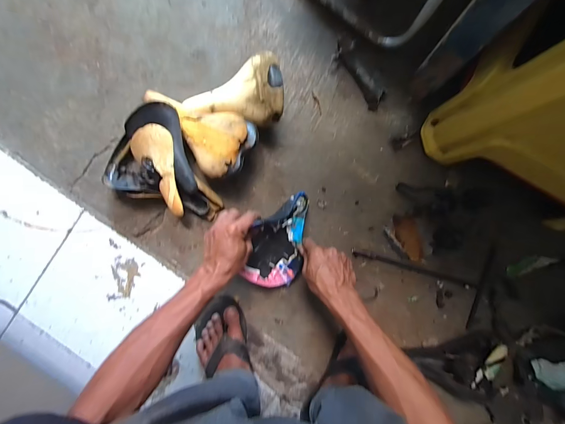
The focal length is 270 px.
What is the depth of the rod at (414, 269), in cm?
58.9
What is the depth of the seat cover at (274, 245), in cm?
56.1
